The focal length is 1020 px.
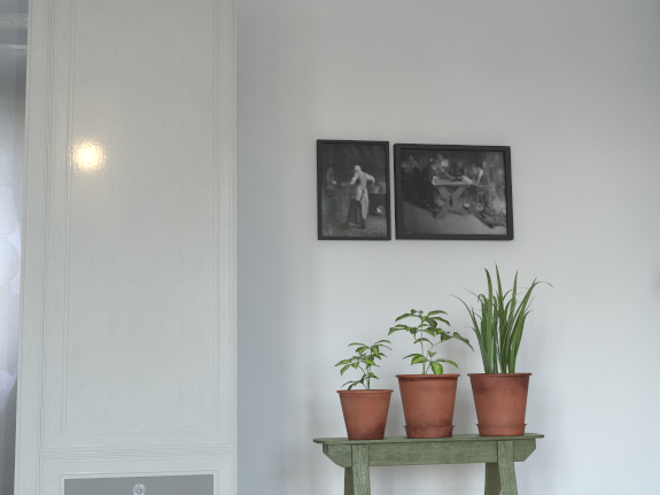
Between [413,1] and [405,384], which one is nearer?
[405,384]

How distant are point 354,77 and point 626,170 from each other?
3.42 ft

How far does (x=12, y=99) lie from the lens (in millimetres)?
5454

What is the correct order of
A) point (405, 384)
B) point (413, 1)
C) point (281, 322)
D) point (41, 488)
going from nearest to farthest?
point (41, 488), point (405, 384), point (281, 322), point (413, 1)

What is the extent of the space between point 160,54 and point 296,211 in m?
0.93

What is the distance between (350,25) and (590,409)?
1567 millimetres

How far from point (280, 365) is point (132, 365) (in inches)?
34.7

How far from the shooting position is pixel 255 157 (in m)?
3.42

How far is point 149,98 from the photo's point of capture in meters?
2.63

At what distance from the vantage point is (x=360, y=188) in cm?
346

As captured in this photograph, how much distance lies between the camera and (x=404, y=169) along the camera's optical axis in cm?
349

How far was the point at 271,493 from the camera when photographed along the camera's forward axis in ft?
10.8

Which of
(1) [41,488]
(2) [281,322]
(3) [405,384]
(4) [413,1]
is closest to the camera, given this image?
(1) [41,488]

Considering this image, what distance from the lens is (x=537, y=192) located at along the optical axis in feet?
11.8

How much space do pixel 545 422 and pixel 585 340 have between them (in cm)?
32

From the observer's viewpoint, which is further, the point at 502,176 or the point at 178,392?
the point at 502,176

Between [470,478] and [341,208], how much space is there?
1.00 metres

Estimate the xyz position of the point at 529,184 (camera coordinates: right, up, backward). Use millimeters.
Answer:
(704, 223, -3589)

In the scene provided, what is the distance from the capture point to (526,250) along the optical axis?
11.7 feet

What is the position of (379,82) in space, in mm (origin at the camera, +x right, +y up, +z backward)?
(172, 576, -3531)

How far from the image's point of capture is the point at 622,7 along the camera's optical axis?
3.74 meters

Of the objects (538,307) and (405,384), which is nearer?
(405,384)

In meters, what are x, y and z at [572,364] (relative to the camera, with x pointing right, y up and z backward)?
(0.84, -0.40, -3.54)
